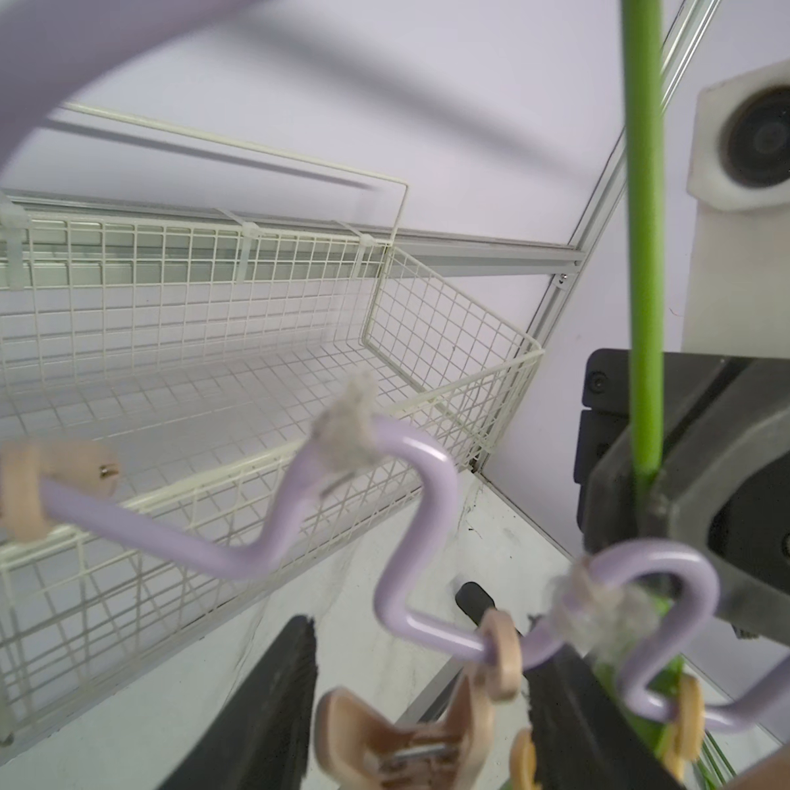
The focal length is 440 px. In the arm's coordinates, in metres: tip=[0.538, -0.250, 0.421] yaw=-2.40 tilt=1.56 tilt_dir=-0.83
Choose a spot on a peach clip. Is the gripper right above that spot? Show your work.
Peach clip: pixel (399, 746)
Going straight down, the gripper lands at: (427, 639)
Error right in the image ≈ -0.002 m
Error up in the image ≈ -0.014 m
Image right, in the arm's axes = (cos(yaw), sin(yaw)) = (cos(-2.40), sin(-2.40)) = (-0.737, -0.675)
Image up, in the arm's axes = (-sin(yaw), cos(yaw)) = (0.675, -0.737)
Move = error right * image right + error up * image up = -0.002 * (-0.737, -0.675) + (-0.014) * (0.675, -0.737) = (-0.008, 0.012) m
Target = tip + move = (0.538, -0.250) + (-0.008, 0.012) = (0.530, -0.238) m
Length of the move = sqrt((-0.008)^2 + 0.012^2) = 0.014 m
Lined up (within 0.02 m)? 0.014 < 0.02, so yes
